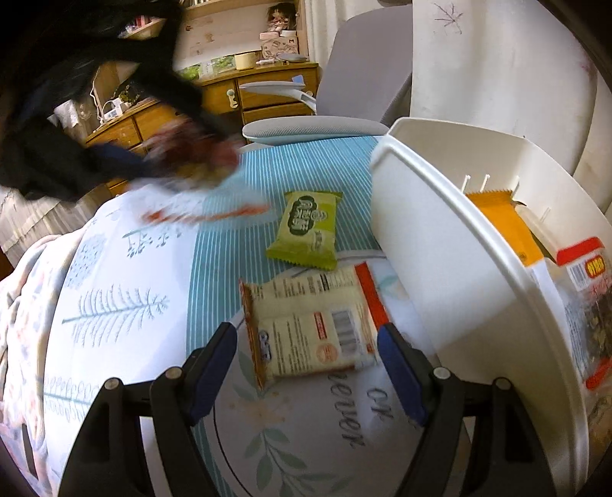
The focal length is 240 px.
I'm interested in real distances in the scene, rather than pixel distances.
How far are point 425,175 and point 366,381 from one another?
0.109m

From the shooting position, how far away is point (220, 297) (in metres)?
0.154

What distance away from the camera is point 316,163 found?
0.254m

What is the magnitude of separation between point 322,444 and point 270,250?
0.426ft

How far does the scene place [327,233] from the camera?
0.162 metres

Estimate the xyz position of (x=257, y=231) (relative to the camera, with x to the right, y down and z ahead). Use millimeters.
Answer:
(-42, -27, 191)

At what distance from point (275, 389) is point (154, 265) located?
148 millimetres

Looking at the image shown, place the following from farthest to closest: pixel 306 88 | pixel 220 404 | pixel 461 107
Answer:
pixel 306 88 → pixel 461 107 → pixel 220 404

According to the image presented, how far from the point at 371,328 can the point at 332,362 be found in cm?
3.1

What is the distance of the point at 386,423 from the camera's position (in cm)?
10.0

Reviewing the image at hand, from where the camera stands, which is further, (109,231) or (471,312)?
(109,231)

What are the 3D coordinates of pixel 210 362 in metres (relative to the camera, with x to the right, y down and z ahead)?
(-0.039, 0.039, 0.082)

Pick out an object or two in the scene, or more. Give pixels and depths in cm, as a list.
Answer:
- pale snack packet (309, 328): 12.9 cm
- round plate (299, 431): 10.1 cm
- green packet (307, 229): 16.4 cm

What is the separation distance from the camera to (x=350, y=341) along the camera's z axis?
126 millimetres

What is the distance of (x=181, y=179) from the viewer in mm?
92

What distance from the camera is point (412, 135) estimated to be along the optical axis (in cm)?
13.5

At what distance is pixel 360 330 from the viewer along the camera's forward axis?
13.0 cm

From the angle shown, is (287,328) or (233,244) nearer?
(287,328)
